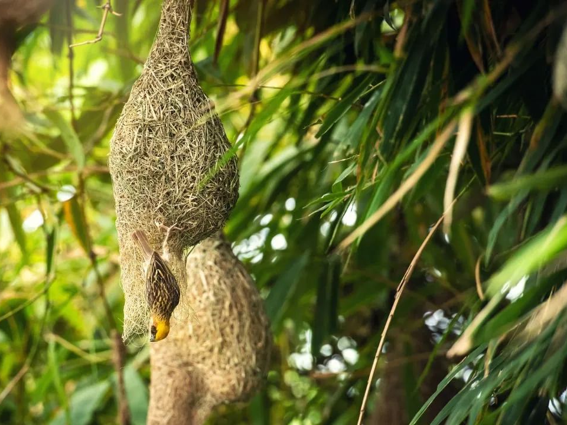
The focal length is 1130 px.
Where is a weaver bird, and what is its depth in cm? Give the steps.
Location: (157, 287)
Opposite edges: (141, 231), (165, 336)
Size in pixels = √((165 - 141)² + (336 - 231)²) = 108 px
Actual size ≈ 14.0 cm
Depth = focal length · actual size / size in pixels = 1130 · 14.0 / 108 = 146.5 cm
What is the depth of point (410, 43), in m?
1.63
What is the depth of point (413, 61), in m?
1.63
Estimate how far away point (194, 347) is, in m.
2.10
